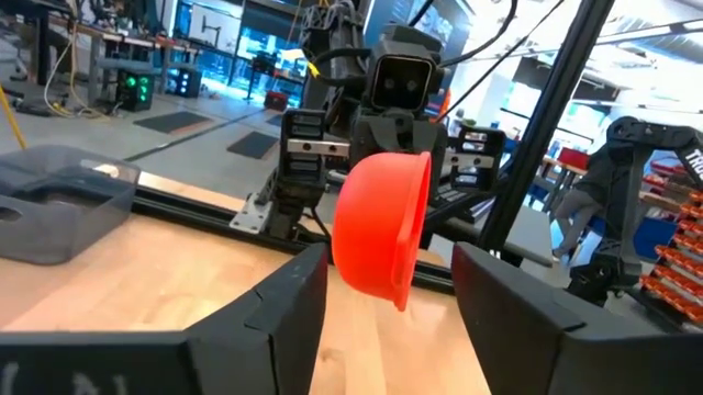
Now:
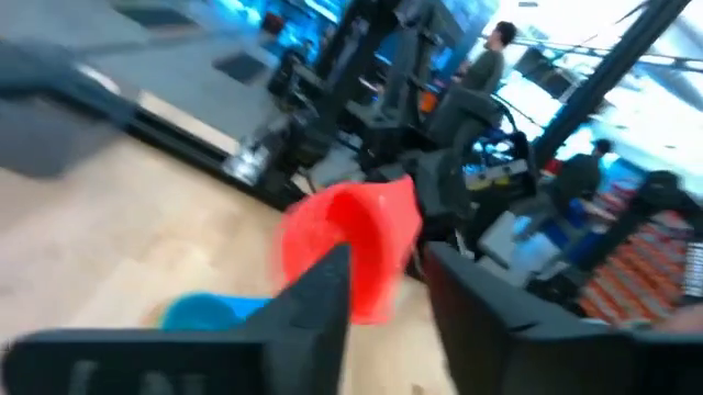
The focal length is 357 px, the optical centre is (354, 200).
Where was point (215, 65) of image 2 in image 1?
[230, 149]
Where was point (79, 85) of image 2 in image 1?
[87, 178]
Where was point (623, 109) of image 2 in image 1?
[639, 88]
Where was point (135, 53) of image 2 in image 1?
[158, 156]
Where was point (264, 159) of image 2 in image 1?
[269, 209]
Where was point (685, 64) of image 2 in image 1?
[684, 27]
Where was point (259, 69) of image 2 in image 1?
[272, 144]
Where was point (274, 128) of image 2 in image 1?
[270, 176]
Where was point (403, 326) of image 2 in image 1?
[443, 346]
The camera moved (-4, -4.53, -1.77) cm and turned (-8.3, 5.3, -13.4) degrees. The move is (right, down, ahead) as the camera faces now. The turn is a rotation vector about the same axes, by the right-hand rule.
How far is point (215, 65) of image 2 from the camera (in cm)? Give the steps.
Same point in image 1: (230, 149)
Lens distortion: small
Corrected for the turn = (230, 149) rotated by (8.3, -5.3, 13.4) degrees = (209, 58)
Disparity in y = 58 - 65 = -7 px, too small to triangulate
Estimated depth ≈ 390.6 cm
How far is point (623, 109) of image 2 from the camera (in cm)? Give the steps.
Same point in image 1: (639, 88)
Lens distortion: small
Corrected for the turn = (639, 88) rotated by (8.3, -5.3, 13.4) degrees = (622, 104)
Disparity in y = 104 - 109 = -5 px, too small to triangulate
Estimated depth ≈ 393.8 cm
